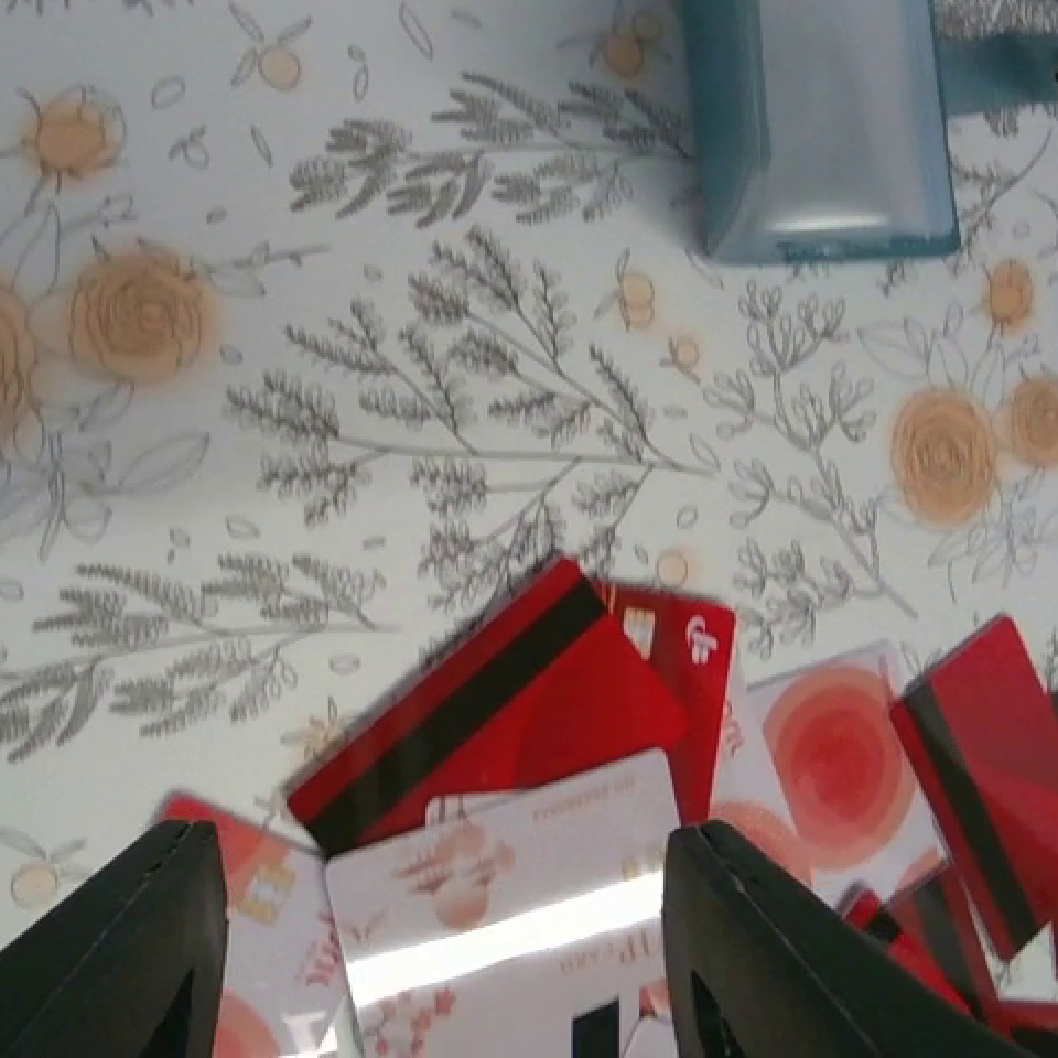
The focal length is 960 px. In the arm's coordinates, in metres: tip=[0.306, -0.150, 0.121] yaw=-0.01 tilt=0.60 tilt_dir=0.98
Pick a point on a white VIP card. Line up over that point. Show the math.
White VIP card: at (494, 909)
Spot straight below the gripper: (260, 720)
Gap right in the picture ≈ 0.051 m
Gap up in the picture ≈ -0.044 m
Picture right, in the arm's axes = (cos(yaw), sin(yaw)) = (cos(-0.01), sin(-0.01)) = (1.000, -0.010)
Picture up, in the arm's axes = (-sin(yaw), cos(yaw)) = (0.010, 1.000)
Move = gap right * picture right + gap up * picture up = 0.051 * (1.000, -0.010) + (-0.044) * (0.010, 1.000) = (0.051, -0.045) m
Target = tip + move = (0.306, -0.150) + (0.051, -0.045) = (0.357, -0.195) m
Length of the move = sqrt(0.051^2 + (-0.045)^2) = 0.068 m
Lined up already (within 0.02 m)? 0.068 >= 0.02, so no
